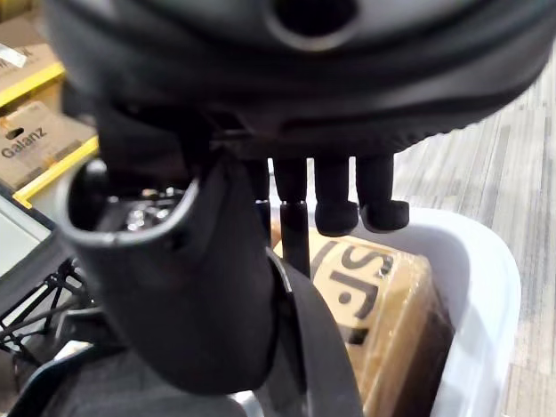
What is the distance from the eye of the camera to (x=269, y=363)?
0.07 meters

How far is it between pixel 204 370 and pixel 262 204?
64 mm

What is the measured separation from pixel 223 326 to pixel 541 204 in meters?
0.94

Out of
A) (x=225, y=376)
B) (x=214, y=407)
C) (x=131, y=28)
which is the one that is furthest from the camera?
(x=214, y=407)

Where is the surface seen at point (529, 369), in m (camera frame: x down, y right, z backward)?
(0.314, 0.491, -0.488)

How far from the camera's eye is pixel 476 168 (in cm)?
84.6

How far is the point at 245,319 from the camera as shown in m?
0.07

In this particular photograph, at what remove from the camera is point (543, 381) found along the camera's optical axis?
466mm

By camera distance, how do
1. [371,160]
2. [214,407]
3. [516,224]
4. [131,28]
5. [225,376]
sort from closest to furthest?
1. [131,28]
2. [225,376]
3. [371,160]
4. [214,407]
5. [516,224]

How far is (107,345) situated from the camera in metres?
0.18

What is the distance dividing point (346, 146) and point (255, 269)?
40mm

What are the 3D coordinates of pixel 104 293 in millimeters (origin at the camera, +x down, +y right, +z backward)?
(17, -34, -53)

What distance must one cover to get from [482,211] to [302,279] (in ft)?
2.88

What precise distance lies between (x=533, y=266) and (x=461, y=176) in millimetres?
349

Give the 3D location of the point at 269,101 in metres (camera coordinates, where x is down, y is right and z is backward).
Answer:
(-0.020, -0.001, -0.050)

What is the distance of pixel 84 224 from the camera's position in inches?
2.14

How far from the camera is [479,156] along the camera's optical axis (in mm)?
870

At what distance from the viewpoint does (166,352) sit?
60mm

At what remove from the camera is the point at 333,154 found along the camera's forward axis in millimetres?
78

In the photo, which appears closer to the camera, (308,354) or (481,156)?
(308,354)

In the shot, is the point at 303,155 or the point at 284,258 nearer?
the point at 303,155

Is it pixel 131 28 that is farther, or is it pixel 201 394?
pixel 201 394

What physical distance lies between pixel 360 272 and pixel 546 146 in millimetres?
981
